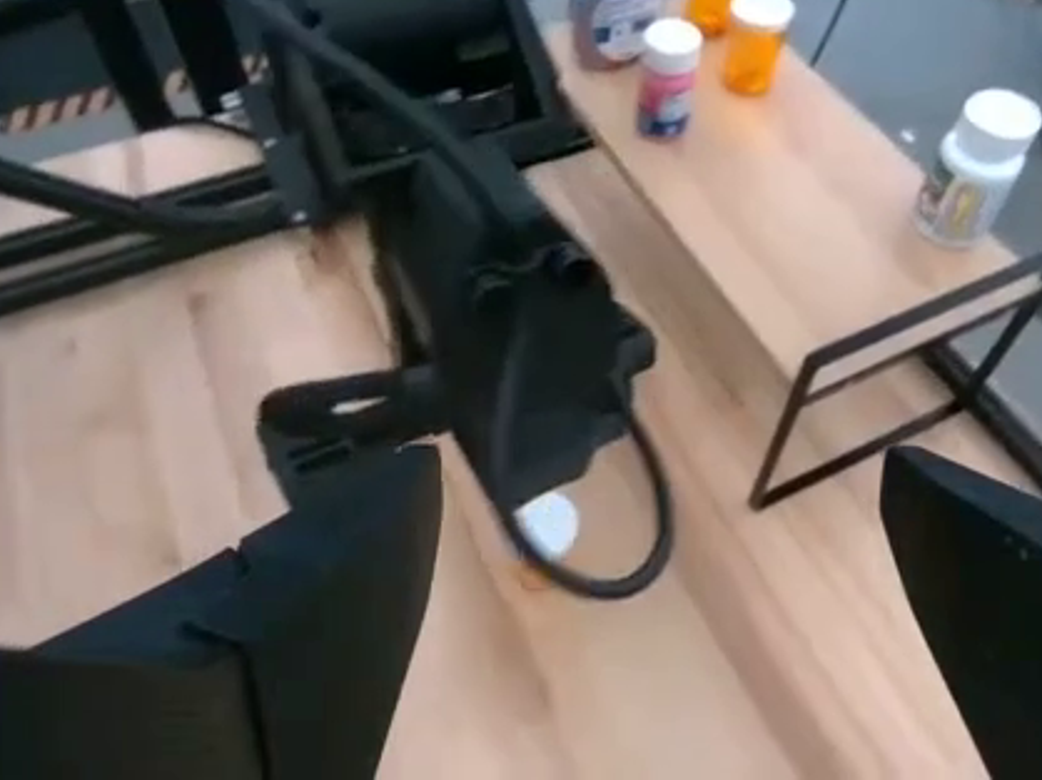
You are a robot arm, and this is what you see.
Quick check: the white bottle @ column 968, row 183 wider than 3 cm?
Yes.
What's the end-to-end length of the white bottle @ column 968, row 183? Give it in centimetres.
10.1 cm.
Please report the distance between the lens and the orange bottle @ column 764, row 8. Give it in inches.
24.7 in.
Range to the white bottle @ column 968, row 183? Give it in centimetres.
50.0 cm.
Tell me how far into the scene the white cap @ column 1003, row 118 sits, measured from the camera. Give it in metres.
0.483 m.
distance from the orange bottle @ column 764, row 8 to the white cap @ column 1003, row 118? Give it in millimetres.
221 mm.
